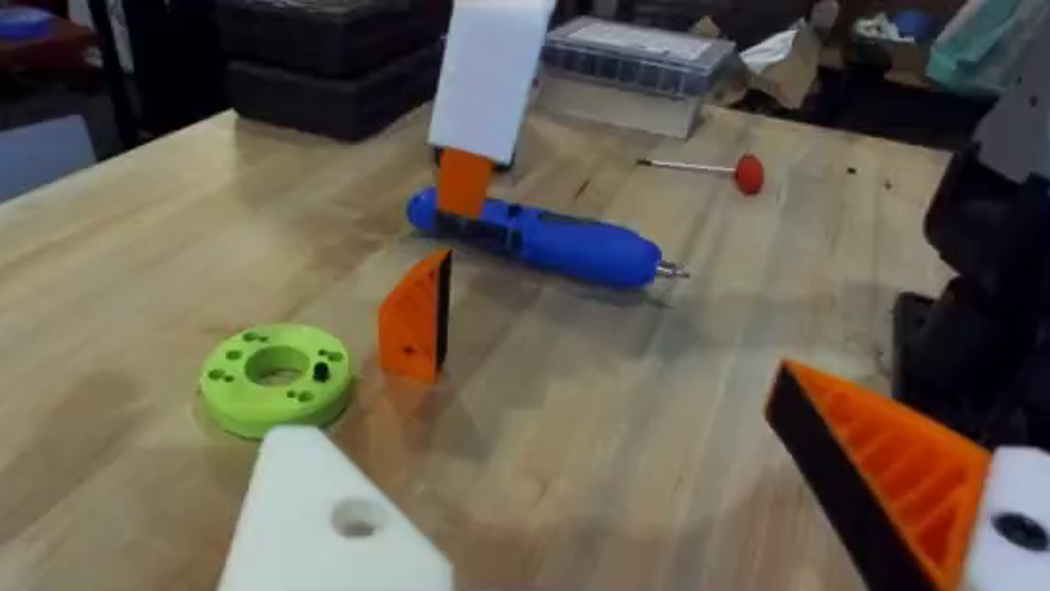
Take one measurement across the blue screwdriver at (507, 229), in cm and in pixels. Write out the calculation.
True size ≈ 22.5 cm
Opposite edges: (408, 205), (686, 274)
Apparent size = √((686 − 408)² + (274 − 205)²) = 286 px
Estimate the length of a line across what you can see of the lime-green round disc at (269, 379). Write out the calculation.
True size ≈ 8.5 cm
Opposite edges: (201, 392), (349, 364)
Apparent size = √((349 − 201)² + (392 − 364)²) = 151 px
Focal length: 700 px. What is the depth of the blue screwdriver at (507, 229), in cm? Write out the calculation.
Depth = focal length × true size / apparent size = 700 × 22.5 / 286 = 55.1 cm
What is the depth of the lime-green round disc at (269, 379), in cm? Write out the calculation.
Depth = focal length × true size / apparent size = 700 × 8.5 / 151 = 39.4 cm
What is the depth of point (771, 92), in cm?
124.8
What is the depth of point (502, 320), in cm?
49.5
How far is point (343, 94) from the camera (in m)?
0.702
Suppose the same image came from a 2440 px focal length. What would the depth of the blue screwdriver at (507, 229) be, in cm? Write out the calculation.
Depth = focal length × true size / apparent size = 2440 × 22.5 / 286 = 192.0 cm
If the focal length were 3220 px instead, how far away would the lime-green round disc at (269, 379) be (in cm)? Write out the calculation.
Depth = focal length × true size / apparent size = 3220 × 8.5 / 151 = 181.3 cm
